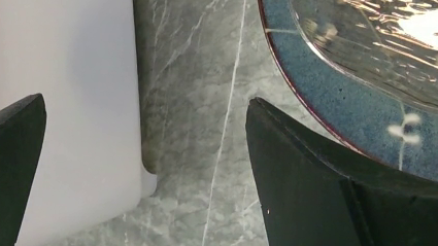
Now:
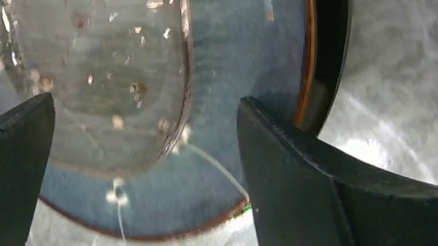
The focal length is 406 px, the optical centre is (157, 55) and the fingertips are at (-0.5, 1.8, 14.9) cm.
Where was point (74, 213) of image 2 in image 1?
[339, 128]
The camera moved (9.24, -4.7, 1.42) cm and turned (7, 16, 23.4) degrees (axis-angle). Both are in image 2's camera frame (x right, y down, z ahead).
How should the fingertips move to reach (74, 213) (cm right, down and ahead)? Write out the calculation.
Same point in image 1: (339, 128)
Lens distortion: small
Corrected for the turn = (339, 128) rotated by (-7, -16, -23.4) degrees = (242, 119)
Disparity in x = 242 - 74 = 168 px
Pixels from centre = 242 - 157 = 85 px
Depth = (focal length * move right - pixels from centre * move ahead) / disparity = (406 * 9.24 - 85 * 1.42) / 168 = (3751.44 - 120.7) / 168 = 3630.74 / 168 = 21.6 cm
Right of the camera = (x - centre x) * depth / focal length = (74 - 157) * 21.6 / 406 = -4.4 cm
Down from the camera = (y - centre y) * depth / focal length = (213 - 55) * 21.6 / 406 = 8.4 cm
Offset = (right, down, depth) - fingertips = (-4.4, 8.4, 21.6) - (-0.5, 1.8, 14.9) = (-3.9, 6.6, 6.7) cm
Between the fingers? no
